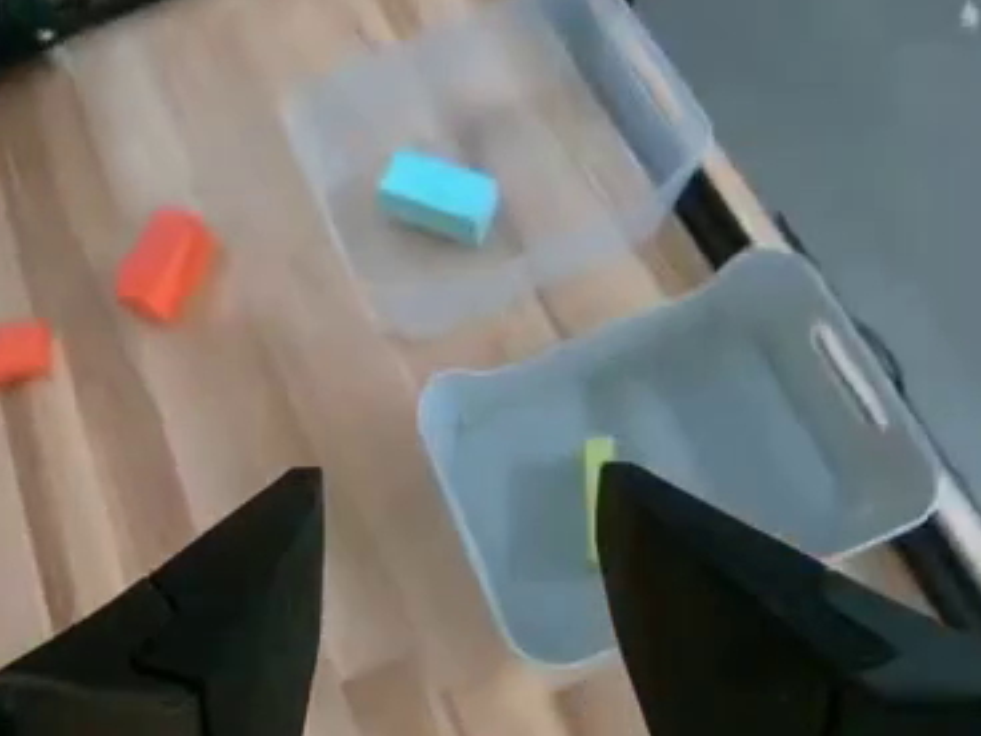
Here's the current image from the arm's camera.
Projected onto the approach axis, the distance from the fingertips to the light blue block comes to 0.392 metres.
